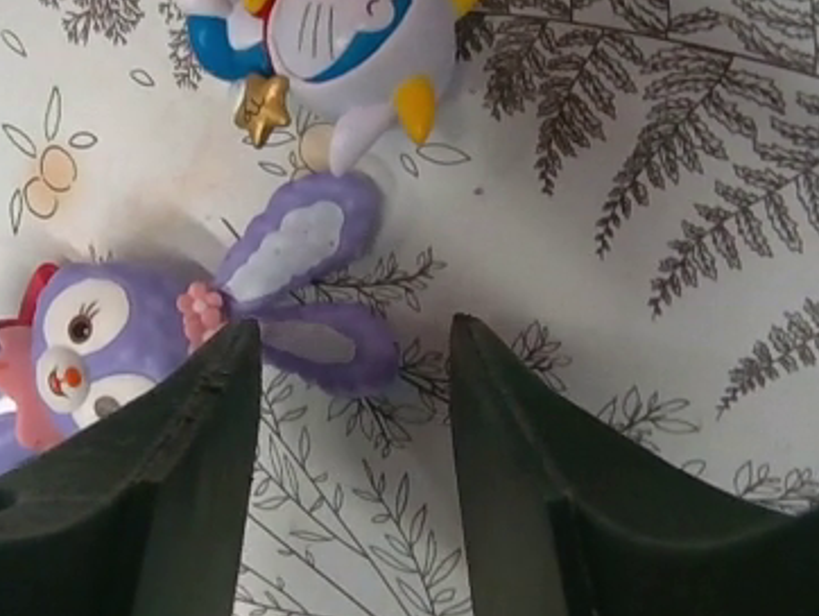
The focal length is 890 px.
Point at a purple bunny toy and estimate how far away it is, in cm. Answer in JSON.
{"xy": [107, 329], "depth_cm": 15.0}
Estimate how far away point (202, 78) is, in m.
0.167
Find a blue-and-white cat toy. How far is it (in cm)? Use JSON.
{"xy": [349, 28], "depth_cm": 12.4}
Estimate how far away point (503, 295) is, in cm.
14.9
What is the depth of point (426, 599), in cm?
16.2
